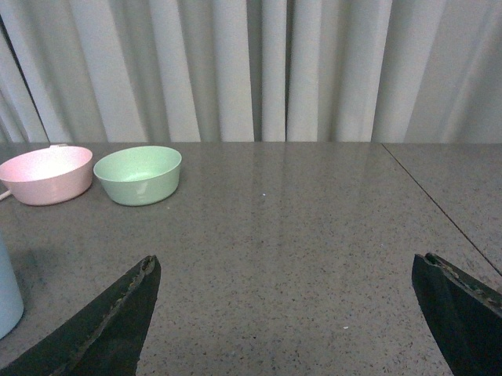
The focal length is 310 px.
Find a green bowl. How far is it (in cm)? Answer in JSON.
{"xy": [136, 186], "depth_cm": 39.6}
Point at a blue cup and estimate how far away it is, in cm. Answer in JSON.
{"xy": [11, 301], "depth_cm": 24.6}
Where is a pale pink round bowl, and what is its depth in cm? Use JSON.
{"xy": [55, 179], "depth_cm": 40.7}
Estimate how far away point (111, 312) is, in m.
0.072
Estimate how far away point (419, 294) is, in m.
0.097
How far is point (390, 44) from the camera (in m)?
0.564
